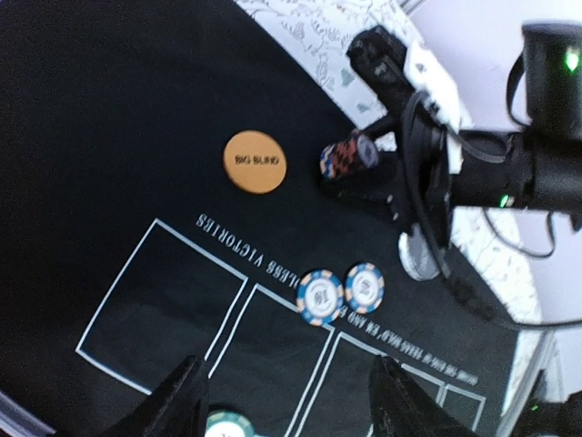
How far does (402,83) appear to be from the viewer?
0.143 meters

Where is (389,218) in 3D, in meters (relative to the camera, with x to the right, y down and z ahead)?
(0.075, 0.003, 0.221)

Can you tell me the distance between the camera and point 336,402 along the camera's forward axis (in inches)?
7.93

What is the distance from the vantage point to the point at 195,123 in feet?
0.681

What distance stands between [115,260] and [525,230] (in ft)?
1.969

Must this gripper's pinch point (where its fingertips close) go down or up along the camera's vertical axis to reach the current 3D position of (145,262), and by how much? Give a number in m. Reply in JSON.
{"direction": "up", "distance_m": 0.023}

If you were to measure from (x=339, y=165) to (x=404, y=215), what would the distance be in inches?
2.41

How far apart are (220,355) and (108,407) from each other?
0.255ft

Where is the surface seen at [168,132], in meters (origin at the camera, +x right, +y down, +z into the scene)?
(-0.082, -0.056, 0.196)

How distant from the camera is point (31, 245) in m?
0.136

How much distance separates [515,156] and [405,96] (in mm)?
82

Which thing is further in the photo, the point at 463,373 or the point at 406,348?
the point at 463,373

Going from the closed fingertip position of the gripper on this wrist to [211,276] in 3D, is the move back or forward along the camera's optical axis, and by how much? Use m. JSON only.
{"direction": "forward", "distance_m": 0.093}

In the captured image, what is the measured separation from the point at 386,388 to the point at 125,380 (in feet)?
0.476

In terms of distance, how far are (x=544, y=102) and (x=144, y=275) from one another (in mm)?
250

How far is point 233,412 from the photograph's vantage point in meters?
0.165

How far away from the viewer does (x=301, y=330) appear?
0.676ft

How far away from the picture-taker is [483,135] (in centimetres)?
17.0

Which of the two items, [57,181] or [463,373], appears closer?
[57,181]

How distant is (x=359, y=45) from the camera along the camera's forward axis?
5.41 inches

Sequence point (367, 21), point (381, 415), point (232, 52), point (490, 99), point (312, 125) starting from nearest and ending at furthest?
point (381, 415), point (232, 52), point (312, 125), point (367, 21), point (490, 99)

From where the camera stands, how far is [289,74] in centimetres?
25.2

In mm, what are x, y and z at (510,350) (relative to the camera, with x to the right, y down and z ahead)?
(291, 177, 308)

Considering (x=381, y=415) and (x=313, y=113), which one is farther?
(x=313, y=113)

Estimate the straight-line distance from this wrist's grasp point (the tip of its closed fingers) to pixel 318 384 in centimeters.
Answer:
12.9

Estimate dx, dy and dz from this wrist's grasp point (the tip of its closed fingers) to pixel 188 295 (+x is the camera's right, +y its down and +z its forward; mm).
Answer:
(-61, -3, 83)

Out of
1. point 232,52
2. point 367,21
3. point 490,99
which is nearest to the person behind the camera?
point 232,52
